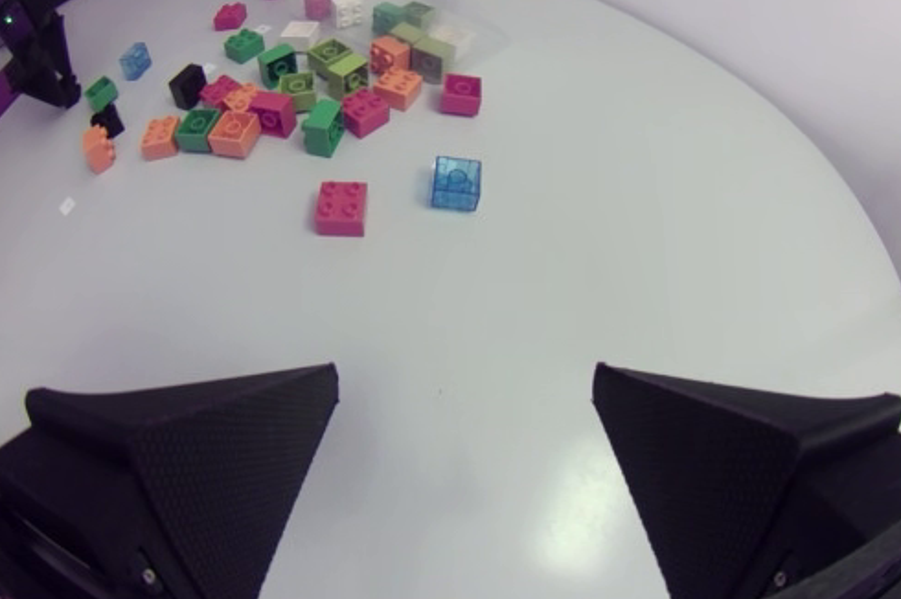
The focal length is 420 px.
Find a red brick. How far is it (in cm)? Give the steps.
Location: (341, 206)
Opposite edges: (340, 182), (340, 236)
Apparent size = 236 − 182 = 54 px
Real size ≈ 3.6 cm
Depth = focal length × real size / apparent size = 420 × 3.6 / 54 = 28.0 cm
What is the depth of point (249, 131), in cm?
27.4
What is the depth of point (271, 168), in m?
0.286
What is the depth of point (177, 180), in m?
0.268
